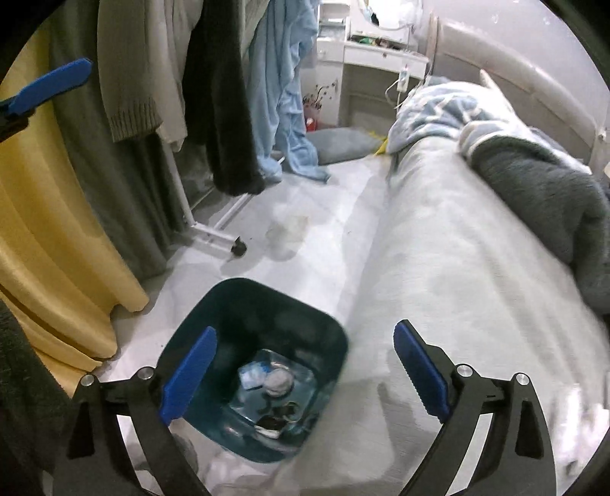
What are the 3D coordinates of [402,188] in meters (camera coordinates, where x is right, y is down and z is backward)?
(0.198, -0.140, -0.433)

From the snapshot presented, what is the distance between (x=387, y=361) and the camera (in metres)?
0.156

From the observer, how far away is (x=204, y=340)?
0.095 m

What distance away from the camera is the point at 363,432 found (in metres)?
0.120

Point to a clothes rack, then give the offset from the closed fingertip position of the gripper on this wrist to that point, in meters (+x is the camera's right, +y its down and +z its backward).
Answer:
(213, 229), offset (-0.298, -0.126, -0.593)

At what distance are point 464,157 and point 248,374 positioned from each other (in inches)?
25.11

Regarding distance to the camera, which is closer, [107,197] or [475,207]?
[475,207]

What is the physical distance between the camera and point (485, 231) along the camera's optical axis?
0.677ft

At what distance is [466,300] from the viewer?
15.8cm

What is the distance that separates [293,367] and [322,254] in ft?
1.223

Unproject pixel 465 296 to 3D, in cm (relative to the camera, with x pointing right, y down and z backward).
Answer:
(13.4, 3.3, -16.1)

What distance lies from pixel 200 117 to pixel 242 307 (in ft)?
1.219

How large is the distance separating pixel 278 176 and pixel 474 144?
83.2cm

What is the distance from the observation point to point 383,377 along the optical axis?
147 millimetres

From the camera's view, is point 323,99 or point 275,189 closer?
point 275,189

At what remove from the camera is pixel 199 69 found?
0.290 m

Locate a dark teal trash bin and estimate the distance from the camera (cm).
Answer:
(229, 305), 37.2 cm

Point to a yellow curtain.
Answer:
[57, 229]

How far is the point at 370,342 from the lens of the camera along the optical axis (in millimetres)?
194

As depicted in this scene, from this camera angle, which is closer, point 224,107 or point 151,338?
point 224,107
